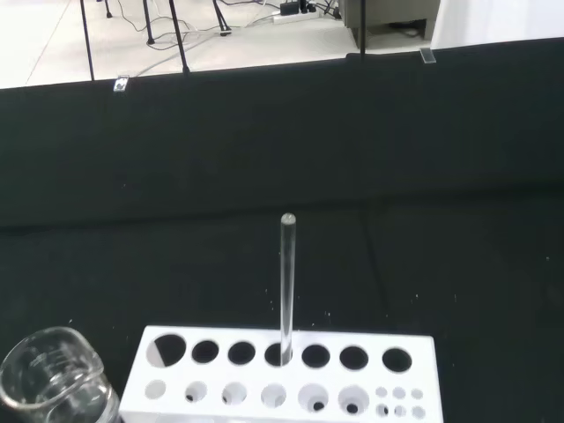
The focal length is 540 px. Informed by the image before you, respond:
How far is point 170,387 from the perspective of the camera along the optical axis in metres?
0.397

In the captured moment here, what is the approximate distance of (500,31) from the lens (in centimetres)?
135.3

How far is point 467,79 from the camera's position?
821 millimetres

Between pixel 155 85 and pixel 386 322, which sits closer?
pixel 386 322

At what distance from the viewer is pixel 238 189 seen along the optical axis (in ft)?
2.233

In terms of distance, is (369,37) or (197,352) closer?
(197,352)

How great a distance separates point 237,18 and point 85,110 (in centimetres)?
207.6

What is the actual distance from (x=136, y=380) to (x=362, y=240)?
29.8cm

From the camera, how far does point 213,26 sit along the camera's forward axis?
8.853 ft

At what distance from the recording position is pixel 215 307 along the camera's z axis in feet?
1.816

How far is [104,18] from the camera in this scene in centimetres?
280.2

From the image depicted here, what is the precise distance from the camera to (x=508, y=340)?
0.504 m

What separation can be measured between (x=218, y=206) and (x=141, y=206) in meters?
0.098

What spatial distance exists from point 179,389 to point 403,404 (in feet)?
0.525

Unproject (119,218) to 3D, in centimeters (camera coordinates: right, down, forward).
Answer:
(-20.1, 0.8, 65.7)

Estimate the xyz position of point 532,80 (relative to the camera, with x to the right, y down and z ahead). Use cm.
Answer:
(36.8, -19.6, 80.7)

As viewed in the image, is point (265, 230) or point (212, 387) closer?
point (212, 387)

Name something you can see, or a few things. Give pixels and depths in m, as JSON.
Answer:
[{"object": "rack", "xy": [280, 374], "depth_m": 0.397}, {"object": "rod", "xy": [286, 286], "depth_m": 0.330}]
